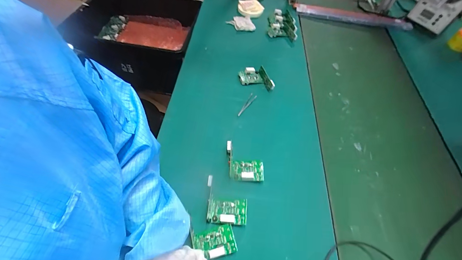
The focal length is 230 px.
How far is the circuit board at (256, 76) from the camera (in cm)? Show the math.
Opposite edges: (238, 76), (274, 84)
Real size: about 12.6 cm
Apparent size = sqrt((274 - 238)^2 + (84 - 76)^2) = 37 px
Distance from the camera = focal length * real size / apparent size = 230 * 12.6 / 37 = 78.3 cm
